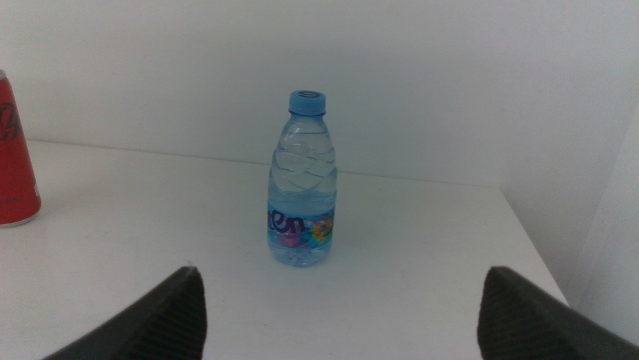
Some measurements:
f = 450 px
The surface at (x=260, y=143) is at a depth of 0.667 meters.
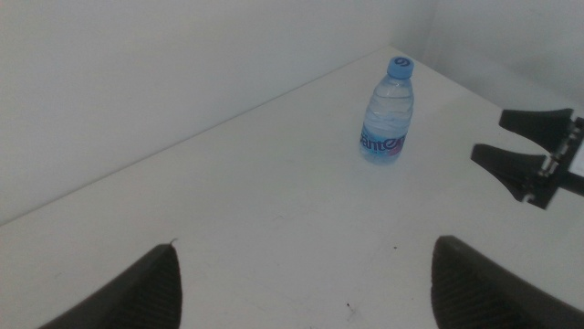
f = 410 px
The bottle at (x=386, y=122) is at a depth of 0.561 meters.
